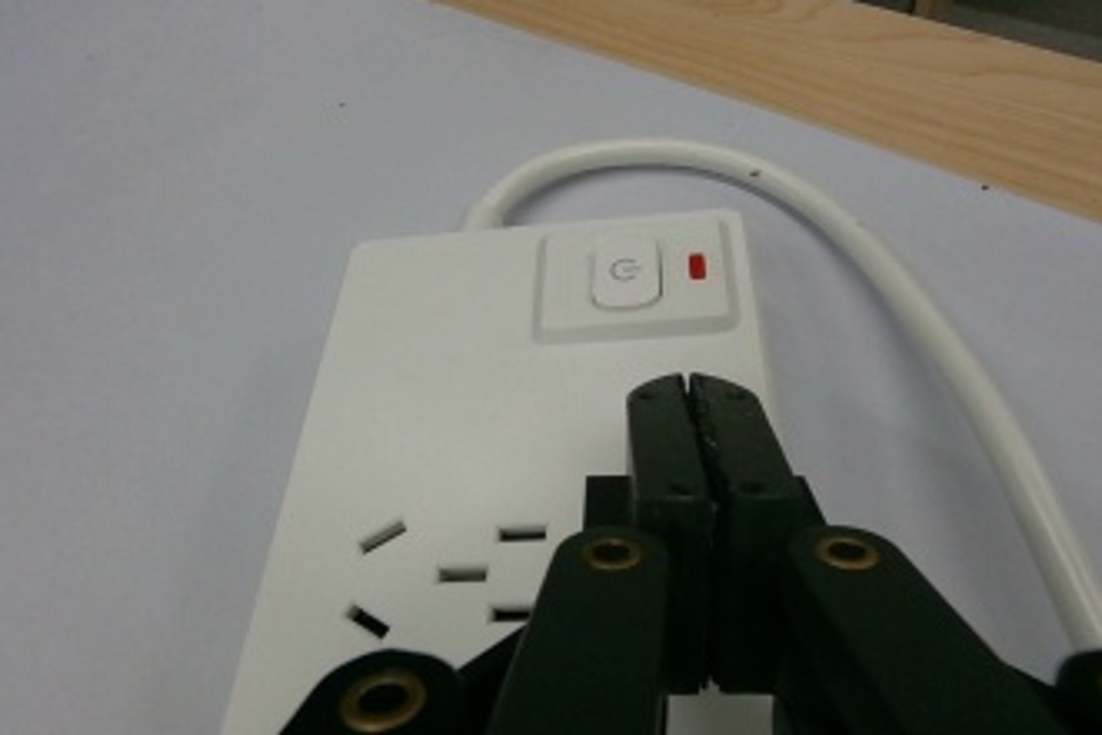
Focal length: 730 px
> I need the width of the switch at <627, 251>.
about 1.3 centimetres
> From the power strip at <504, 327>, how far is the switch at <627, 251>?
about 2.8 centimetres
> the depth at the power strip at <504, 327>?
about 13.8 centimetres
